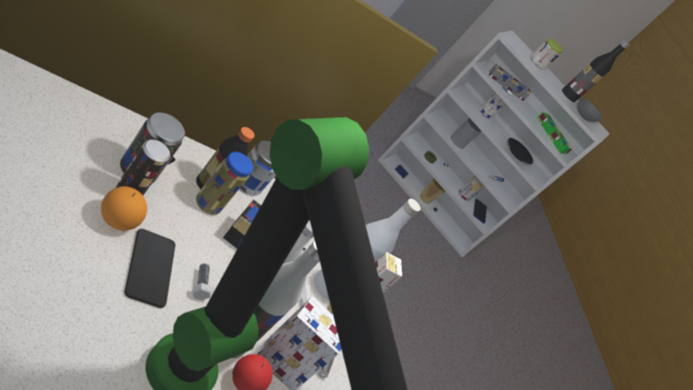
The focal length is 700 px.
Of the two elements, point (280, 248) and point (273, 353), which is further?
point (273, 353)

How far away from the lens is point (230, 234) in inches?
56.16

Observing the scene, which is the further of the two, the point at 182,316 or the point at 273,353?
the point at 273,353

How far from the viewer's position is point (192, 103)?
175.9 centimetres

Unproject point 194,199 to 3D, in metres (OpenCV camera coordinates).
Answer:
(-0.317, 0.009, 1.459)

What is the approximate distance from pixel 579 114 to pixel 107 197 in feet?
6.89

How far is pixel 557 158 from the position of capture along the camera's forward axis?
285.8cm

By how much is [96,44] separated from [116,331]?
77.7 centimetres

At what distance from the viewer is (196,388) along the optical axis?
1.13m

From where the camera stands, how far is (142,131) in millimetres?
1324

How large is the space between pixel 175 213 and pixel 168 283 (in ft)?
0.59

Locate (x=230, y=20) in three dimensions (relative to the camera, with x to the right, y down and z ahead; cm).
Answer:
(-26.5, -40.0, 160.4)

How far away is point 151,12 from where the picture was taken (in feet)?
5.19

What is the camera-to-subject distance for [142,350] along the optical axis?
1159 millimetres

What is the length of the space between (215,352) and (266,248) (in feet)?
0.65

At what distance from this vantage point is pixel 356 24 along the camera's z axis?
1624mm

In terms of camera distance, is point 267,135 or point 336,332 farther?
point 267,135

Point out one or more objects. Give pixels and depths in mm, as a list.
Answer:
- box (302, 344): 1235 mm
- jar (224, 183): 1394 mm
- phone (150, 268): 1265 mm
- bolt (203, 283): 1287 mm
